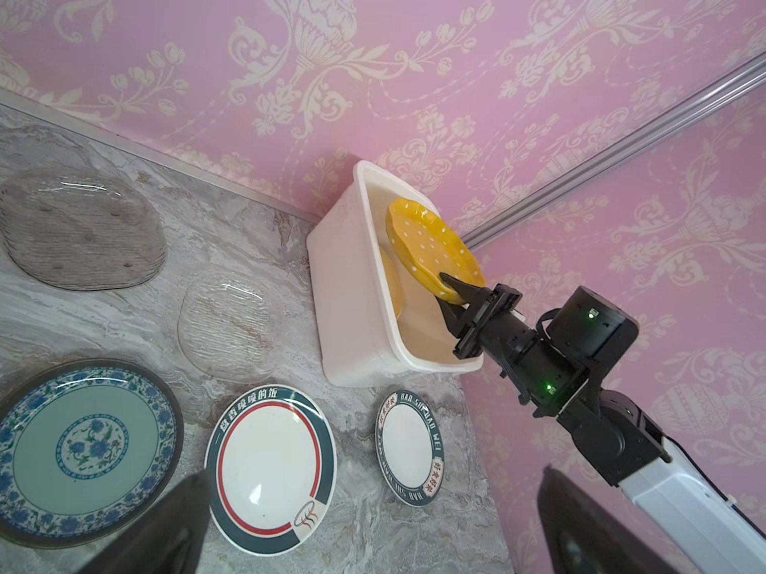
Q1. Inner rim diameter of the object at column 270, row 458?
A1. 6 in

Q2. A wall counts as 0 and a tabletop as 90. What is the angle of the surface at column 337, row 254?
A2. 1°

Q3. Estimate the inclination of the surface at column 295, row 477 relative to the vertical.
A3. 89°

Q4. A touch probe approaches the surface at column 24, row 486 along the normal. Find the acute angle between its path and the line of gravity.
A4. 3°

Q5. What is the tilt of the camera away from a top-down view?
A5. 55°

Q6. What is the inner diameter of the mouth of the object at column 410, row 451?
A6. 6 in

